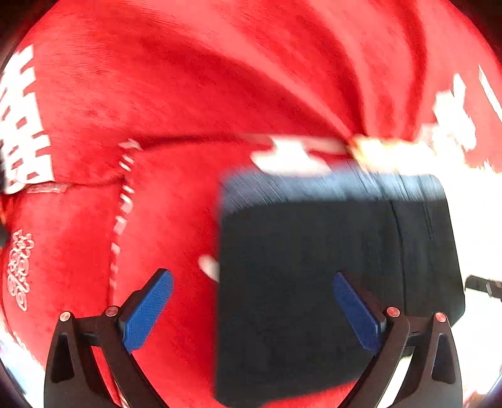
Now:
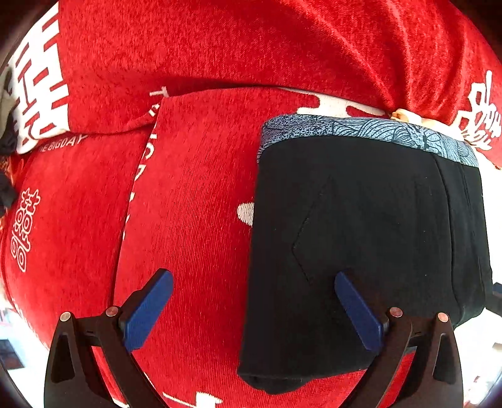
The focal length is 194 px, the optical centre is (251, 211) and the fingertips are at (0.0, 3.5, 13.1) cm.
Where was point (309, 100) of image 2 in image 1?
[265, 149]
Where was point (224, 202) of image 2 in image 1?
[193, 257]
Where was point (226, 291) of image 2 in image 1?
[195, 328]
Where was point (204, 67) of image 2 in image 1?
[164, 125]
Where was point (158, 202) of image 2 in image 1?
[137, 255]
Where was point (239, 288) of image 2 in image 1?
[205, 326]
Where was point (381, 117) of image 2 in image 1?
[336, 159]
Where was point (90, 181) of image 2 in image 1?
[76, 231]
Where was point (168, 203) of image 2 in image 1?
[146, 258]
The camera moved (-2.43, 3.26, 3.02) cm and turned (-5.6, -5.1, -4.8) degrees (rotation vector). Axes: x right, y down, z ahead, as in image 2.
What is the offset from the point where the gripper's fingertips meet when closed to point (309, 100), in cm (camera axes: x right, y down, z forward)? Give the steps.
Same point in image 1: (265, 149)
Lens distortion: too large to triangulate
Estimated depth ≈ 20.6 cm
Right of the camera ≈ 7.2 cm
Down from the camera ≈ -13.9 cm
Offset = (right, down, depth) − fingertips = (7.2, -13.9, 20.6) − (0.0, 3.5, 13.1) = (7.2, -17.4, 7.5) cm
If I closed now, would that point be between the fingertips? no
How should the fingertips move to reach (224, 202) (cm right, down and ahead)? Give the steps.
Same point in image 1: (193, 257)
Lens distortion: too large to triangulate
Estimated depth ≈ 17.9 cm
Right of the camera = (x − centre x) × depth ÷ focal length = (224 − 251) × 17.9 ÷ 194 = -2.5 cm
Down from the camera = (y − centre y) × depth ÷ focal length = (202 − 211) × 17.9 ÷ 194 = -0.8 cm
Offset = (right, down, depth) − fingertips = (-2.5, -0.8, 17.9) − (0.0, 3.5, 13.1) = (-2.5, -4.3, 4.8) cm
If I closed now, would that point be between the fingertips? no
